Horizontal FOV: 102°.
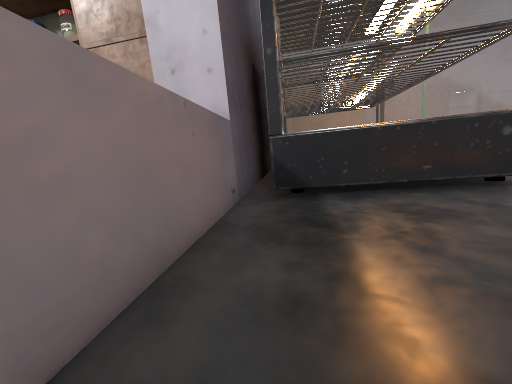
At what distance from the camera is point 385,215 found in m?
0.213

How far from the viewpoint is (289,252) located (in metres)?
0.154

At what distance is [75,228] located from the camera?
0.089 meters

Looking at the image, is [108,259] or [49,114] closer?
[49,114]

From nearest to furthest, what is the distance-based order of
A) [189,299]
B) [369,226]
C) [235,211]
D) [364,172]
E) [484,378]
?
[484,378] → [189,299] → [369,226] → [235,211] → [364,172]

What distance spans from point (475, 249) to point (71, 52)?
0.249 m

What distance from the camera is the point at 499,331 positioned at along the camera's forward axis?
0.078m

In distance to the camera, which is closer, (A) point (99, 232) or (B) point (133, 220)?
(A) point (99, 232)

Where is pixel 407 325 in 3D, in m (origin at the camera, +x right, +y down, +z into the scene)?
(0.061, 0.054, 0.084)

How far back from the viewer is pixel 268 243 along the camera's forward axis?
173 millimetres

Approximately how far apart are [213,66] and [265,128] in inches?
19.92

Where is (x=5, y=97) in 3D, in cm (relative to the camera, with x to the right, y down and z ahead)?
(-8.4, -3.2, 7.0)

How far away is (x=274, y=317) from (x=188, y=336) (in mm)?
38

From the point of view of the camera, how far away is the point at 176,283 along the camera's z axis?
0.128 metres

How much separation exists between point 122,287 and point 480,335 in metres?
0.158

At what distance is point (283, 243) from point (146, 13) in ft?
1.316

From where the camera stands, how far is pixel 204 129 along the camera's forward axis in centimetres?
23.0

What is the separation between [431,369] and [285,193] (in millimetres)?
310

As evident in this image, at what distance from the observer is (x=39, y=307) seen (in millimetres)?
75

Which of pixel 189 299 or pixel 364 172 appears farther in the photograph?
pixel 364 172

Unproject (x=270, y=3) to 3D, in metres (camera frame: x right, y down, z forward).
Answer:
(0.020, -0.265, 0.292)

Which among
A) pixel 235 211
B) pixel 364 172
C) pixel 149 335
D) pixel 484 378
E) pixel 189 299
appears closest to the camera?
pixel 484 378

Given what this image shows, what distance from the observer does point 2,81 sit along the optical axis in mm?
69
